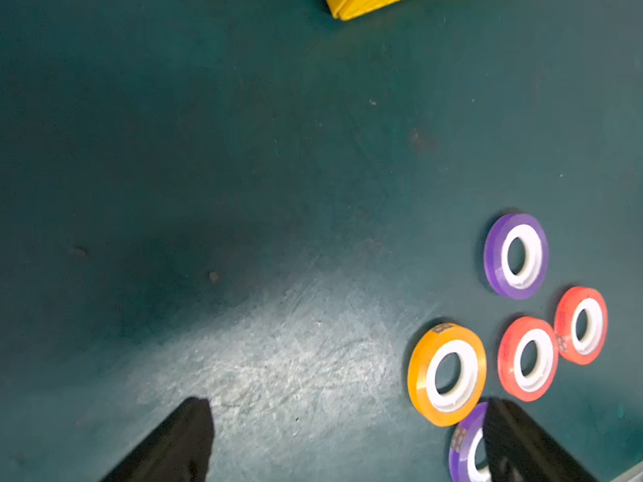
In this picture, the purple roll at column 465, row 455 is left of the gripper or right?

For the purple roll at column 465, row 455, it's right.

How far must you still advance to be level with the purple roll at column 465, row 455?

6 cm or so.

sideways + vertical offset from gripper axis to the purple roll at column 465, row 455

The gripper should go 7 cm to the right and 12 cm down.

